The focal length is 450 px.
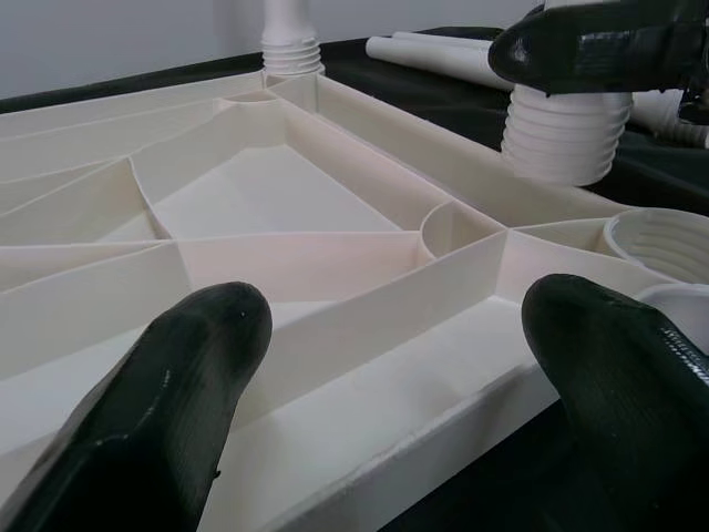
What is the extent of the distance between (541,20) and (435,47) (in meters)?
0.358

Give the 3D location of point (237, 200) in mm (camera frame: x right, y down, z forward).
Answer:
(-72, -40, 267)

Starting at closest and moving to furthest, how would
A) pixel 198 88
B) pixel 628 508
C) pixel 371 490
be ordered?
pixel 628 508 → pixel 371 490 → pixel 198 88

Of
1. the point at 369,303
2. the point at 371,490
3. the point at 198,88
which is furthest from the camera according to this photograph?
the point at 198,88

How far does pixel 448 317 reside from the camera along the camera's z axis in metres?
0.177

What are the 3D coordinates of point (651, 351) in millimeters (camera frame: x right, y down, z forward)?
(43, 12, 65)

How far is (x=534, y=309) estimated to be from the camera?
9.7cm

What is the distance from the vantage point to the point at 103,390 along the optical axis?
61 millimetres

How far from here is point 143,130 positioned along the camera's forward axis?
0.299m

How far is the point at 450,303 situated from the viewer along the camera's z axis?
0.174 metres

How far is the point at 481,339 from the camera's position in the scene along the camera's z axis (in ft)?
0.550

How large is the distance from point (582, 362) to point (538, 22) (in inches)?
5.21

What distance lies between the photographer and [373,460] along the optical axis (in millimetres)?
94

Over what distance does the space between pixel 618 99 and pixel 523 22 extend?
0.048 m

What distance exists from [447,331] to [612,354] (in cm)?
10.1

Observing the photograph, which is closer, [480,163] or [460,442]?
[460,442]

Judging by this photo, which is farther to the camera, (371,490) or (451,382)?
(451,382)

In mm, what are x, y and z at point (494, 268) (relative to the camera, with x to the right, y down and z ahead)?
(54, 1, 179)

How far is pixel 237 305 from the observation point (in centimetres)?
8.8

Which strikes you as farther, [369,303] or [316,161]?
[316,161]

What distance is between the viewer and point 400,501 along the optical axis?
4.51 inches

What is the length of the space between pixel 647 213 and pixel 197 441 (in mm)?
187

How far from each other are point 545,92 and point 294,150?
193 millimetres
